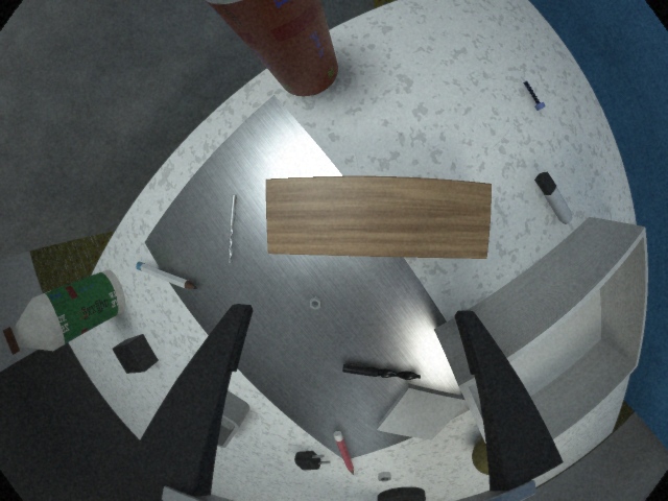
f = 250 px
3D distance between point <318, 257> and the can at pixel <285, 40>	0.166m
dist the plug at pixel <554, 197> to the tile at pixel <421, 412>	0.261m
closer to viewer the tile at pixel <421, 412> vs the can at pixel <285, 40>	the can
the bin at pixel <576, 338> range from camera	0.189m
